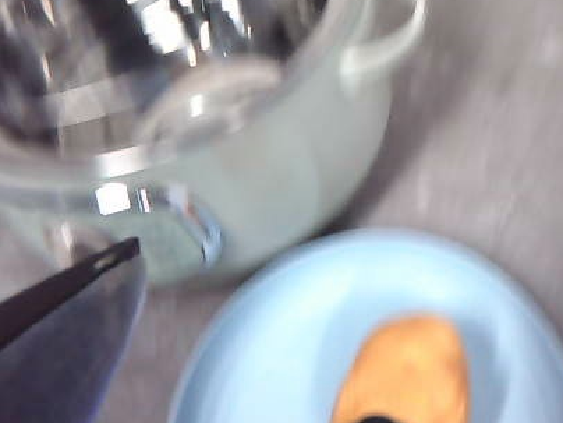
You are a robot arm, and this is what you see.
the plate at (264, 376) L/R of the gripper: left
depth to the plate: 0.339 meters
